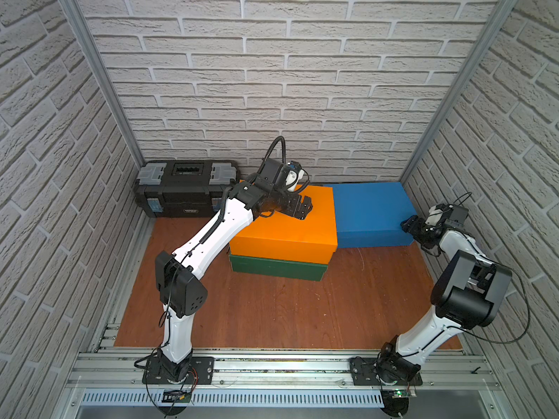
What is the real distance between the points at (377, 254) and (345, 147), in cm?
46.2
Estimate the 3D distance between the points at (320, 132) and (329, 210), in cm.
38.0
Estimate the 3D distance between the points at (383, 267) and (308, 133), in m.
0.603
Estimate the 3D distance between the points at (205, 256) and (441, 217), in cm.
71.4
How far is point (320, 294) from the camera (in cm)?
91.3
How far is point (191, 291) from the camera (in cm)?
47.6
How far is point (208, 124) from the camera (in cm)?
101.5
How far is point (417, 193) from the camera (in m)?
1.123
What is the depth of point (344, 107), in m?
0.956
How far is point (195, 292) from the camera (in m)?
0.493
